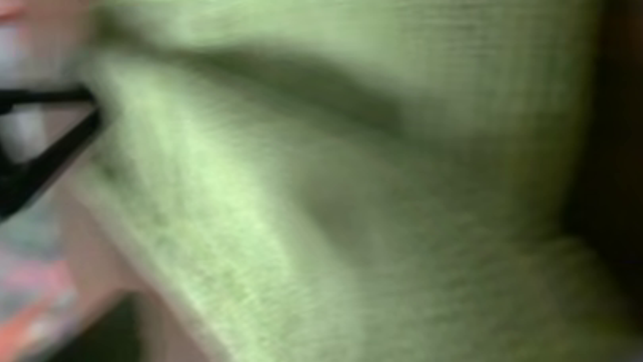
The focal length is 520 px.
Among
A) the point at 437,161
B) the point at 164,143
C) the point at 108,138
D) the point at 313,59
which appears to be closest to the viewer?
the point at 437,161

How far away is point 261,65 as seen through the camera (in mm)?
133

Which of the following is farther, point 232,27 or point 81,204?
point 81,204

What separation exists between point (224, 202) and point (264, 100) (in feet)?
0.15

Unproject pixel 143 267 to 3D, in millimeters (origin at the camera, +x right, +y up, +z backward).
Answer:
(-108, -52, -311)

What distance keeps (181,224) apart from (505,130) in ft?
0.53

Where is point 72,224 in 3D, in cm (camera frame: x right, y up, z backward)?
(-29.5, -5.2, -59.6)

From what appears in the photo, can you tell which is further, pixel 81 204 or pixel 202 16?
pixel 81 204

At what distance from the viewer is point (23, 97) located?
0.25 m

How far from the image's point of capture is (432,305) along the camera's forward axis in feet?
0.29

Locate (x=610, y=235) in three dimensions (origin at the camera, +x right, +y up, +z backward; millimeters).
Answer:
(37, -7, -70)

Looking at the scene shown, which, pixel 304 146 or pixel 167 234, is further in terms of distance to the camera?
pixel 167 234

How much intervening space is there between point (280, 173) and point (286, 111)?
1.6 centimetres

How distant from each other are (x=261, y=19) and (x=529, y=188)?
80 mm

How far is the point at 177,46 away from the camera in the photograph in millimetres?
184

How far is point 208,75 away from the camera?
163 mm

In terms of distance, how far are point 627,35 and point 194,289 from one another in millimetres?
184

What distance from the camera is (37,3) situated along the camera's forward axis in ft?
1.58

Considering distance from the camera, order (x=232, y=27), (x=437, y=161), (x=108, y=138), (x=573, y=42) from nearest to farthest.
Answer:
(x=573, y=42), (x=437, y=161), (x=232, y=27), (x=108, y=138)

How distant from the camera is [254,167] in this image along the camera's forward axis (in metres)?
0.14

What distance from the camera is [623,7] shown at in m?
0.06

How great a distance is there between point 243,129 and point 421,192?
0.223 feet

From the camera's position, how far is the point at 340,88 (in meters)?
0.11
